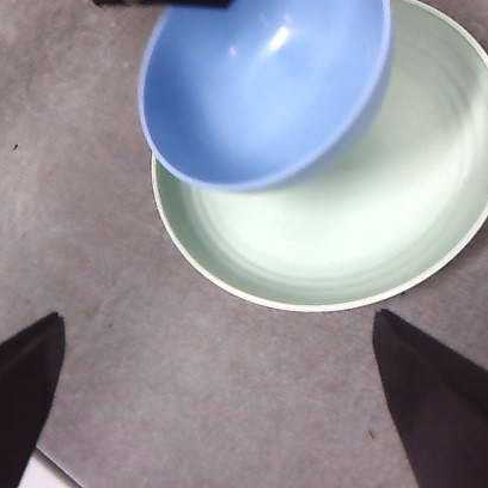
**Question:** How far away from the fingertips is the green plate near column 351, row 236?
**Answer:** 0.191 m

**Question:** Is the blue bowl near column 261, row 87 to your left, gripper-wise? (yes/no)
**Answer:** No

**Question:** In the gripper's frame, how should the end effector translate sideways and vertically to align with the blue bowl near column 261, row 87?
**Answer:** Right: 0.024 m, up: 0.020 m

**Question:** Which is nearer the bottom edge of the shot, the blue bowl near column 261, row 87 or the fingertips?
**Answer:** The fingertips

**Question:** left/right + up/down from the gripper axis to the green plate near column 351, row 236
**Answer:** Right: 0.073 m, down: 0.055 m

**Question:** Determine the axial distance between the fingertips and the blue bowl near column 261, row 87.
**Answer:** 0.206 m

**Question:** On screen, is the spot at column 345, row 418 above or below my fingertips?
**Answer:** Below

